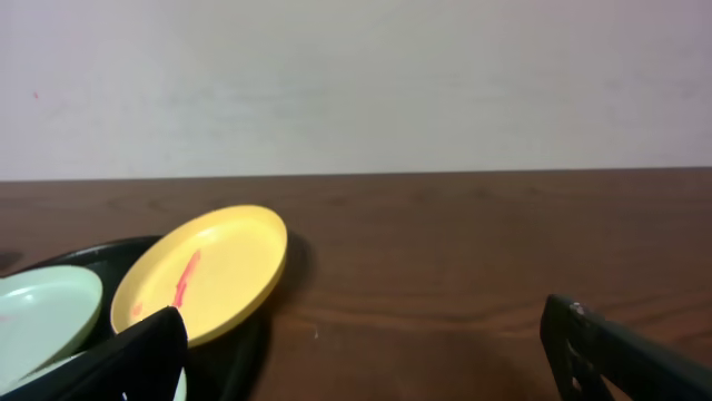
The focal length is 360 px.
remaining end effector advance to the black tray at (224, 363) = 14.2 centimeters
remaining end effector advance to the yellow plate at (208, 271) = 24.5 centimeters
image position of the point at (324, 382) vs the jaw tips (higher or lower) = Lower
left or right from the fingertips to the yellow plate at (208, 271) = Left
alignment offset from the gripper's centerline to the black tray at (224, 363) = 10.8 centimeters left, 17.6 centimeters down
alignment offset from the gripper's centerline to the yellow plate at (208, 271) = 15.6 centimeters left, 15.9 centimeters down
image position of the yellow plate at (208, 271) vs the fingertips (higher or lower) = Higher
